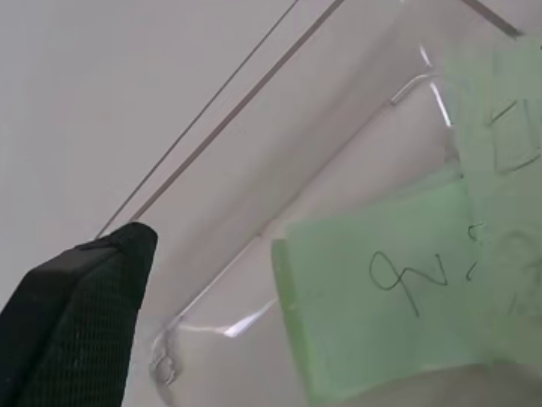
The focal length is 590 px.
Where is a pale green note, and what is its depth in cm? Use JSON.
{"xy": [371, 278], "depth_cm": 16.4}
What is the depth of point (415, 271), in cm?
15.9
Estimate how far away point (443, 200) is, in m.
0.159
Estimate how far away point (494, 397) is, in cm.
14.4
